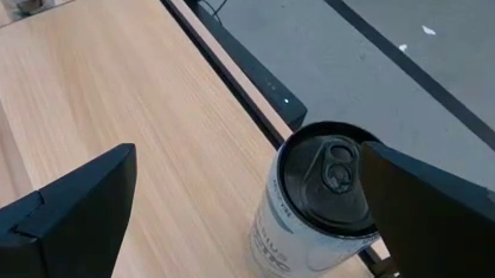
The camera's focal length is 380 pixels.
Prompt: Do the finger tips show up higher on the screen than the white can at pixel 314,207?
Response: yes

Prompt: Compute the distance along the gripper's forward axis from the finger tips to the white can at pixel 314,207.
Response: about 1.4 inches

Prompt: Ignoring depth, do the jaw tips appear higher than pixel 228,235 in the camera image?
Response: yes

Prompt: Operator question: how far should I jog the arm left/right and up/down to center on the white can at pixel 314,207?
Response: right: 1.2 inches, then down: 1.8 inches

